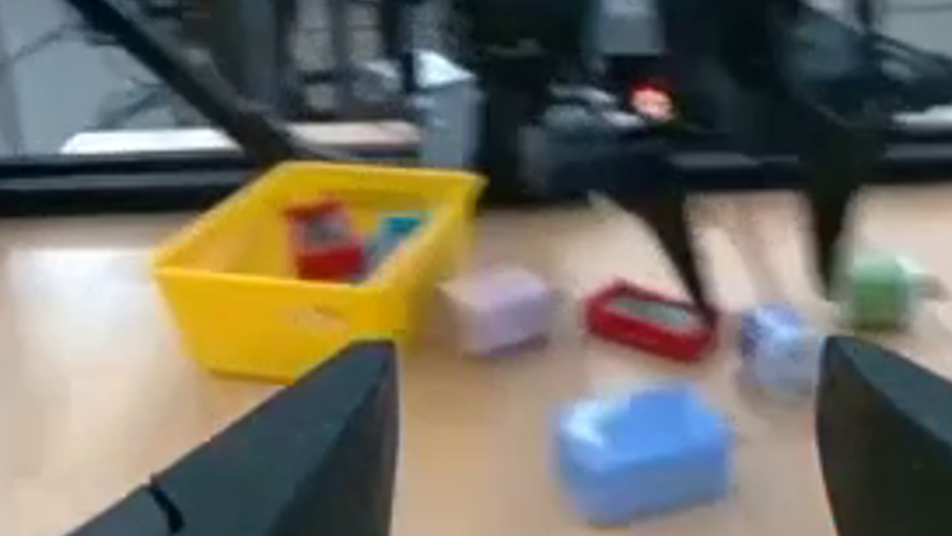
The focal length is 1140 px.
| the block seen at x=638, y=436 depth (from camera) | 418 millimetres |
| width (the block seen at x=638, y=436) | 46 millimetres |
